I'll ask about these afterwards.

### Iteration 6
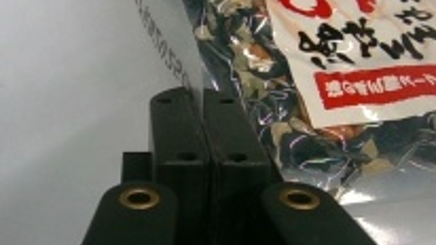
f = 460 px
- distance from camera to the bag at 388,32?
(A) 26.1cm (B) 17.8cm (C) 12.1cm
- B
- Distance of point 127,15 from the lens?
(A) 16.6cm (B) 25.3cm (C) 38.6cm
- A
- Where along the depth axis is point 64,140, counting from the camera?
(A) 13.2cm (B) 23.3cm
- A

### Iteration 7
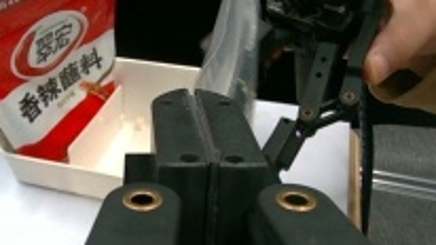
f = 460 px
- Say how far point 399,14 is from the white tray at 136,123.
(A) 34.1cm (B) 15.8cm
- A
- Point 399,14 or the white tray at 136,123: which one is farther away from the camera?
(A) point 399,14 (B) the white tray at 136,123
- B

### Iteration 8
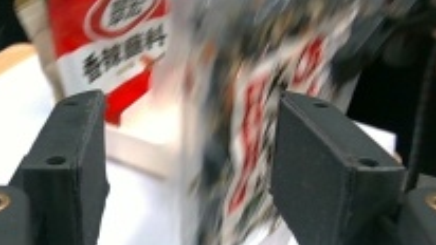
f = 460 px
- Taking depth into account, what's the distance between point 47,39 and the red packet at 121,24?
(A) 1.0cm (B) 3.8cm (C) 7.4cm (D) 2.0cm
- C
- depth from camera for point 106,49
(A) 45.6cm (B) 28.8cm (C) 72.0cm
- A
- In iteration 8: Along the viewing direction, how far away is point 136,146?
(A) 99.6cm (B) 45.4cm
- B
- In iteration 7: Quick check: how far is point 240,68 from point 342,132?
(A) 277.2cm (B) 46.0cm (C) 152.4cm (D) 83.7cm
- B
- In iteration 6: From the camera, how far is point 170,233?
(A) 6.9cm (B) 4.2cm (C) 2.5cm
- A
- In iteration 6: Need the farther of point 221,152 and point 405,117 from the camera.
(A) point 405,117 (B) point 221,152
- A
